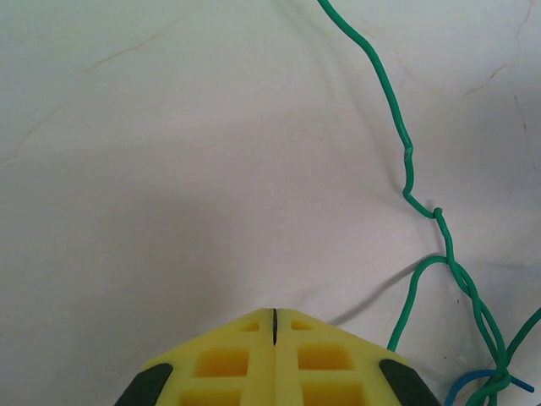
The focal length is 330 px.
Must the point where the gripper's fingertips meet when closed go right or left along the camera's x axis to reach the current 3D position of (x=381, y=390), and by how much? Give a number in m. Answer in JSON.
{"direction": "right", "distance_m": 0.017}

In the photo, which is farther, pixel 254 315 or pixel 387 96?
pixel 387 96

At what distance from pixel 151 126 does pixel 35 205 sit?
45 mm

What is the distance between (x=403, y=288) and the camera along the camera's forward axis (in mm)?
148

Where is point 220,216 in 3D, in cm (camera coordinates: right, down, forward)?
(-1.9, 0.5, 12.3)

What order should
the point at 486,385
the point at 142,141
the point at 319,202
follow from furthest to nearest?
the point at 486,385, the point at 319,202, the point at 142,141

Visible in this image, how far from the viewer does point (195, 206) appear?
12.1 centimetres

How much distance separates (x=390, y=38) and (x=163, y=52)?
10.3 centimetres

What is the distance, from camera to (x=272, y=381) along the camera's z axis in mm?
58

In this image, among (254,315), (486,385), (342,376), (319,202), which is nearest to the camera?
(342,376)

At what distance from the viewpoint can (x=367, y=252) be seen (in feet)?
0.468

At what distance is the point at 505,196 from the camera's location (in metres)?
0.173

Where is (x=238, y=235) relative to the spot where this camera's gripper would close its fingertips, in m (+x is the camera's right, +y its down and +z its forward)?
(-0.014, -0.022, 0.032)

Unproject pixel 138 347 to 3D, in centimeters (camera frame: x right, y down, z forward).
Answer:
(-4.5, 4.9, 11.1)

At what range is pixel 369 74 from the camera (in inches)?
5.87

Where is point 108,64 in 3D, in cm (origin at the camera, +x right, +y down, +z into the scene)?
(-5.6, -4.8, 11.4)

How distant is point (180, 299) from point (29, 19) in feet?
0.345

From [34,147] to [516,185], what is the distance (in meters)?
0.218

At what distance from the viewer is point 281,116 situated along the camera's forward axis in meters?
0.134

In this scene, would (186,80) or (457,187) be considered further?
(457,187)

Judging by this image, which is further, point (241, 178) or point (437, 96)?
point (437, 96)

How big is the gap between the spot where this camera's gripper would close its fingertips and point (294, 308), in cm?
3.8

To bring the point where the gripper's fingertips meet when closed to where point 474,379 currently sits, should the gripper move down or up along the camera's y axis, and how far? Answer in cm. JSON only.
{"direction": "down", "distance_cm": 4.9}

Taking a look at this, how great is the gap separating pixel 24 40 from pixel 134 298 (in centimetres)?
9.1

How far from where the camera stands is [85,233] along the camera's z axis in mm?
109

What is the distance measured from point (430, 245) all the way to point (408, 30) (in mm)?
103

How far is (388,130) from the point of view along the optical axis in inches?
5.93
